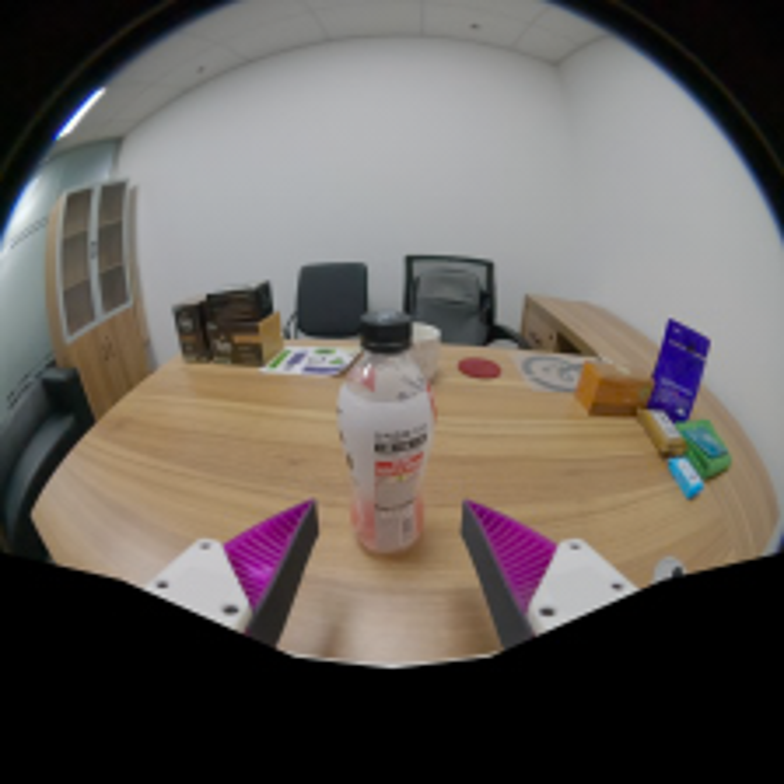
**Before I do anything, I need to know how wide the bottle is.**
5.6 centimetres.

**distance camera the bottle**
17.2 centimetres.

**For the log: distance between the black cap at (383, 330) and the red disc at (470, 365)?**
46.2 centimetres.

